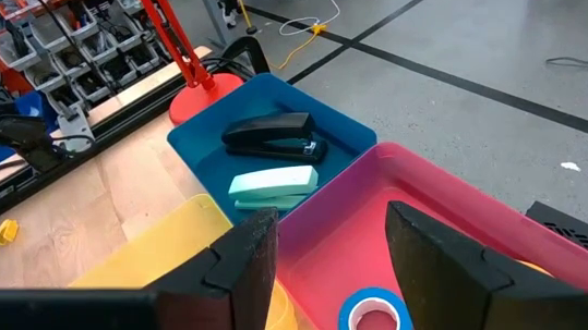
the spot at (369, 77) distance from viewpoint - 2.004 m
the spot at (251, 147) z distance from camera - 0.513 m
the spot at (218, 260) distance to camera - 0.068 m
